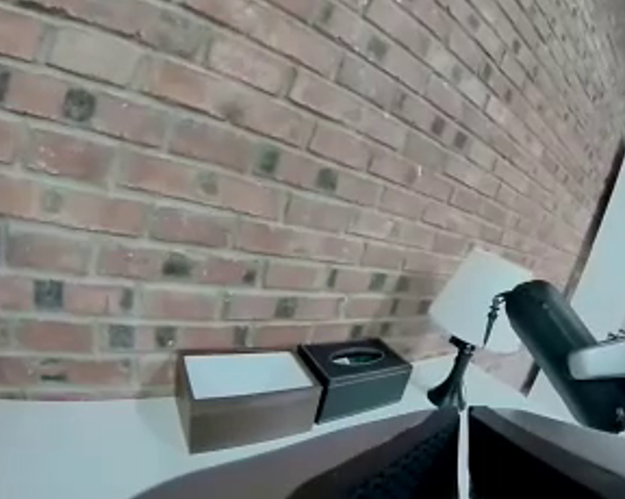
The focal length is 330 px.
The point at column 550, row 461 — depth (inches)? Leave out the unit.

2.1

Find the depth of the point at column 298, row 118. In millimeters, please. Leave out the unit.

510

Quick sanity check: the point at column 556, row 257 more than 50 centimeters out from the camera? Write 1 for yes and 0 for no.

1

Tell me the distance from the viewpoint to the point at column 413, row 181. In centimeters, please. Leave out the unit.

64.8

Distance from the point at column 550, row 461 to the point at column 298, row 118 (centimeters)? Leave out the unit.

52.7

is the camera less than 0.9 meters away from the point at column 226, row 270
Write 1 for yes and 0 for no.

1

